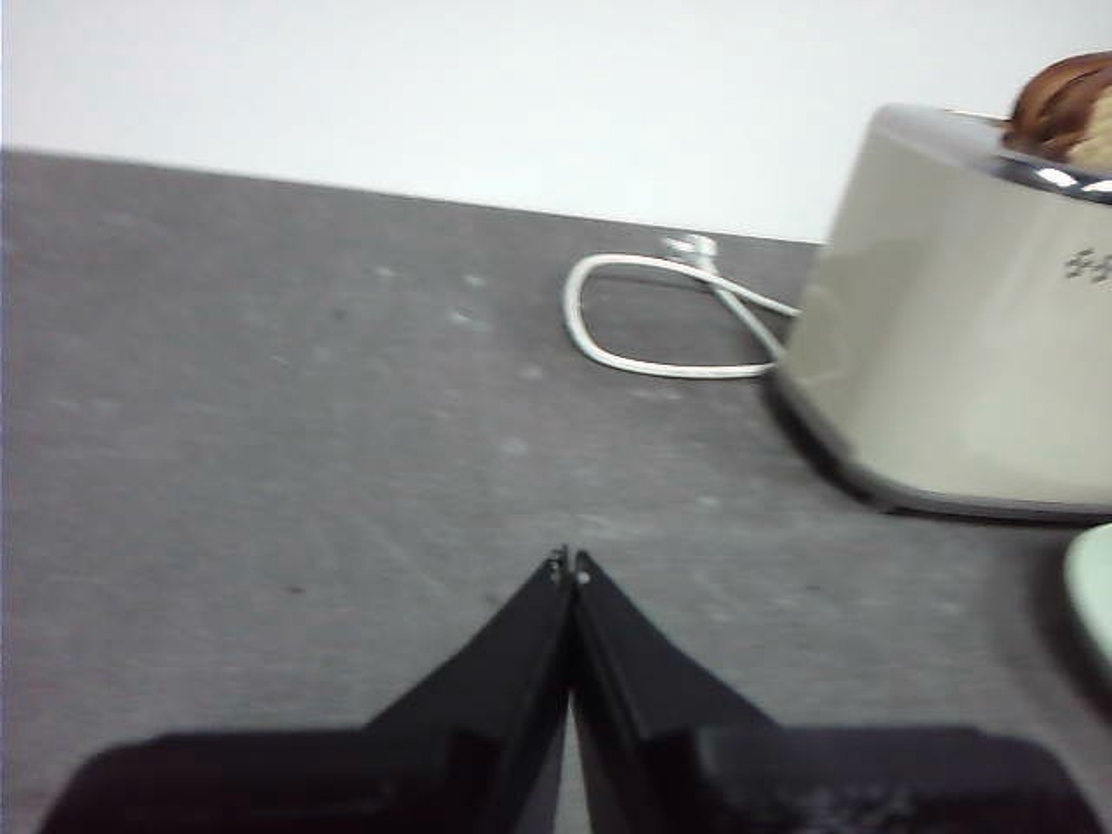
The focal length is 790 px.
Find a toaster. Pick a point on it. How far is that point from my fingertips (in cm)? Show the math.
Where the fingertips would meet: at (574, 607), depth ~ 12.3 cm
Toaster: at (958, 339), depth ~ 36.0 cm
Forward = object depth - fingertip depth = 36.0 - 12.3 = 23.7 cm
Right of the fingertips ~ 17.6 cm
Down from the fingertips ~ -6.5 cm
Straight-line distance = sqrt(forward**2 + right**2 + down**2) = sqrt(23.7**2 + 17.6**2 + (-6.5)**2) = 30.2 cm
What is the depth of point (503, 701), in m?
0.08
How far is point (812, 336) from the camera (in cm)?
44.8
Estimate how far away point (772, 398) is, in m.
0.51
